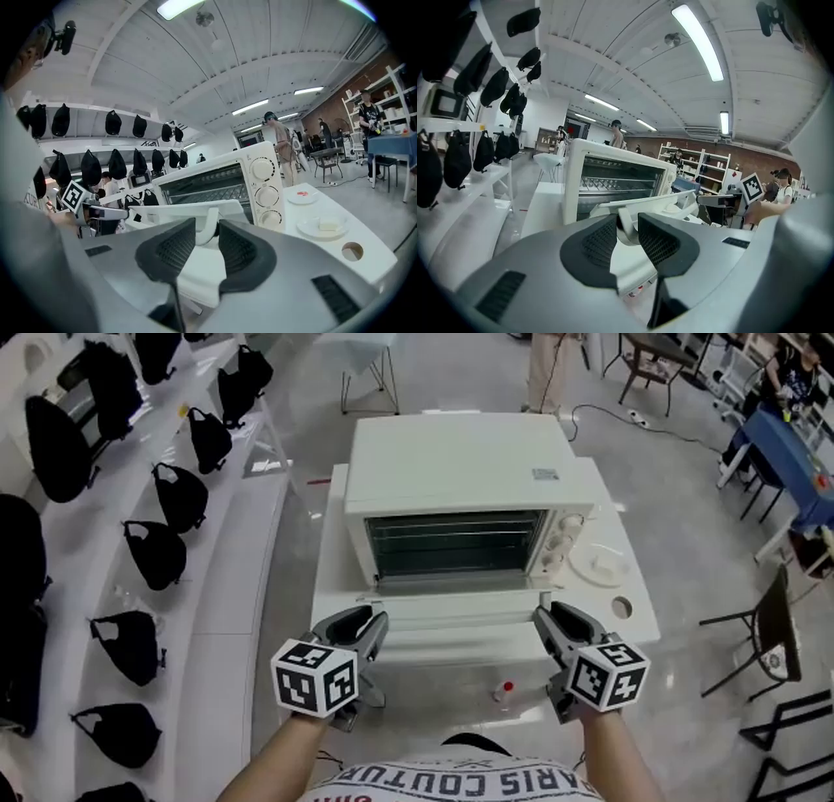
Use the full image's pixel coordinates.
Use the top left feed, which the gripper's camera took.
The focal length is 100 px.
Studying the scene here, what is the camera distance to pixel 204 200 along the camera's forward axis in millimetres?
313

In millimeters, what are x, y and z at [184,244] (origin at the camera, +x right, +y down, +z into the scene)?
(-24, 75, 82)

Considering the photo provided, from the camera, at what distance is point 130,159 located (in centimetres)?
112.2

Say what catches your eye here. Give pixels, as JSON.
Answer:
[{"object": "bar", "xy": [207, 227]}]

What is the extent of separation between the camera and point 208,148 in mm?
4789

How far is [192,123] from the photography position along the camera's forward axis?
329.2cm

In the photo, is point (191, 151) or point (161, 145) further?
point (191, 151)

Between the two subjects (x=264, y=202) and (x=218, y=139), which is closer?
(x=264, y=202)

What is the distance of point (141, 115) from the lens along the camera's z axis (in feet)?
3.164

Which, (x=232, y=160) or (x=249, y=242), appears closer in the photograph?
(x=249, y=242)

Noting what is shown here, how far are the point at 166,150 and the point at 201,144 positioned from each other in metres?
3.754

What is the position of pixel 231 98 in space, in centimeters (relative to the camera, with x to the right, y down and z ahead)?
(70.5, -221.4, 264.6)

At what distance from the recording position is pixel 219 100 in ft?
8.634

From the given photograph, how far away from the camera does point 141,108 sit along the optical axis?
1.618m

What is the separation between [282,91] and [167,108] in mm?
3819

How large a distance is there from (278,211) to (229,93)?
10.541 feet

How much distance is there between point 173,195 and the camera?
0.373 m

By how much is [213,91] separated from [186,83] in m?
0.802
